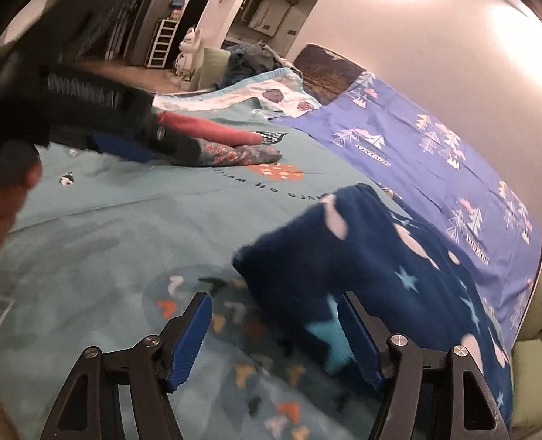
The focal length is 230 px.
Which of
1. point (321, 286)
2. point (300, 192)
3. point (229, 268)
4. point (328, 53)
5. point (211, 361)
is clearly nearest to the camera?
point (211, 361)

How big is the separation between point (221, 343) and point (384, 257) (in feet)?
0.462

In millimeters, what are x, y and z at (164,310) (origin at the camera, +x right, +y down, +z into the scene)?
(-69, 57, 127)

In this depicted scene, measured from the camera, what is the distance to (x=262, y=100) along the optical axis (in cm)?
92.8

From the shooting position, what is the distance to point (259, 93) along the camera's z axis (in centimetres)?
94.6

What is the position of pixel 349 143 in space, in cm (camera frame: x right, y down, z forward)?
(32.2, -32.0, 86.6)

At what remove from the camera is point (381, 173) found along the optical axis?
2.480ft

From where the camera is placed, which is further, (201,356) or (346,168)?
(346,168)

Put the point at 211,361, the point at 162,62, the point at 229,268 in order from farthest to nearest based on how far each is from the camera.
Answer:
1. the point at 162,62
2. the point at 229,268
3. the point at 211,361

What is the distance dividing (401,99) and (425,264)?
124.3 centimetres

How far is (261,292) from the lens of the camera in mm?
141

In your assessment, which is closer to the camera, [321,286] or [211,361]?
[211,361]

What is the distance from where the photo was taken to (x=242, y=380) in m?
0.111

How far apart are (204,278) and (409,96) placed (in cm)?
145.2

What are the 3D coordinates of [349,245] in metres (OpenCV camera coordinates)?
(0.057, 0.018, 0.156)

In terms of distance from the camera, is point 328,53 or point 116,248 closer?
point 116,248

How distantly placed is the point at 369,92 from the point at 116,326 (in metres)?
1.396

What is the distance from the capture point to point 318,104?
108.3 cm

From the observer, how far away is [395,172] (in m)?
0.785

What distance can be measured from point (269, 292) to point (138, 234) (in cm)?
12.0

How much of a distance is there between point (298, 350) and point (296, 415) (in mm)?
48

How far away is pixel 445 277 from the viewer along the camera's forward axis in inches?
8.19

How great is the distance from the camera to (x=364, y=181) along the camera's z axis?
19.74 inches
